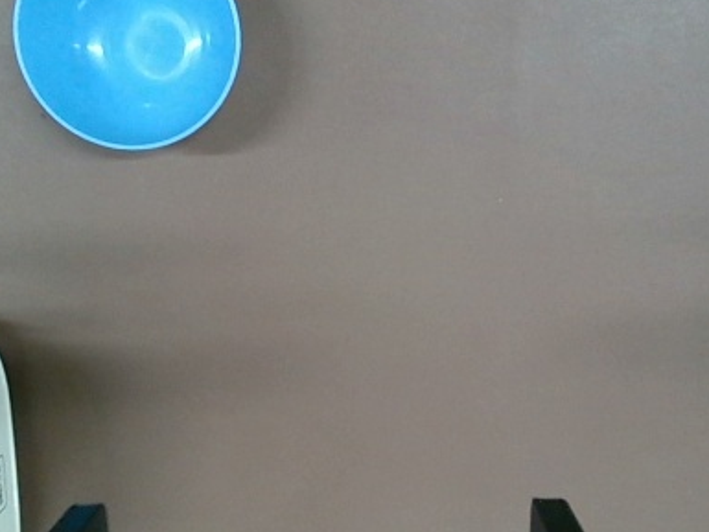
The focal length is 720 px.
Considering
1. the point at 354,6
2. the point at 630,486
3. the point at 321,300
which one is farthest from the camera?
the point at 630,486

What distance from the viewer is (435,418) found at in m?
0.539

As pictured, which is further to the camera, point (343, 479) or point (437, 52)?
point (343, 479)

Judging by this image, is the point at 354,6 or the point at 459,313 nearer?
the point at 354,6

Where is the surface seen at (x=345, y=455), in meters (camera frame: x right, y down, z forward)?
(-0.007, 0.143, 0.545)

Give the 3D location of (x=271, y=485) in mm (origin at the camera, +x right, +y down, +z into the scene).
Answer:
(-63, 167, 549)

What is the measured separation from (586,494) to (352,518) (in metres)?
0.183

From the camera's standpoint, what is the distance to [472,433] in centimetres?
54.2

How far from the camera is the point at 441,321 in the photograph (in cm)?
52.3

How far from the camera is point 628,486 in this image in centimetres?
55.4

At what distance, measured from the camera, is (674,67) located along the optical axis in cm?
48.7

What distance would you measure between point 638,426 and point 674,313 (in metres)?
0.091

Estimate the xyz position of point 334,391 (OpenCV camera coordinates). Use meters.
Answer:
(-0.015, 0.093, 0.534)

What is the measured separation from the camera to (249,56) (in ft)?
1.581

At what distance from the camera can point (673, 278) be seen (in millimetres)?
519

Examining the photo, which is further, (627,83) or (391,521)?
(391,521)

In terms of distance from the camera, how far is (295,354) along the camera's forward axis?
527 mm

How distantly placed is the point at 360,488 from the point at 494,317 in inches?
6.59

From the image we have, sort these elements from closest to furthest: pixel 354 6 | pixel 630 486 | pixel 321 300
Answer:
pixel 354 6, pixel 321 300, pixel 630 486

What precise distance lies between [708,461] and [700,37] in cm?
31.9

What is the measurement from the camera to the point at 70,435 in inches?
21.18

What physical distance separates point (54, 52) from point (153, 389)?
0.800 ft

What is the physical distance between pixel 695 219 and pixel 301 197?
0.936 feet
